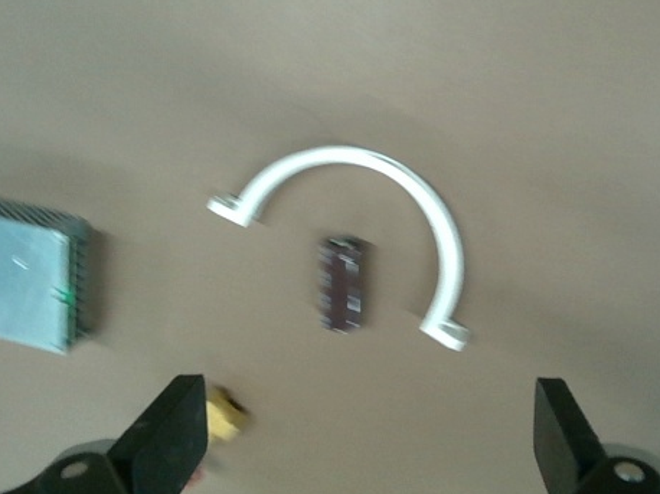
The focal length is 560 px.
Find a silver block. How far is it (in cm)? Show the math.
Pixel: (12, 271)
Edge pixels: (6, 338), (20, 202)
Size in the image = √((20 - 6)² + (338 - 202)²) = 137 px
Real size ≈ 10.5 cm
Depth = focal length · real size / size in the image = 560 · 10.5 / 137 = 42.9 cm
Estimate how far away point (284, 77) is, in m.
0.390
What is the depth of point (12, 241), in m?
0.409
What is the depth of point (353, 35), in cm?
37.6
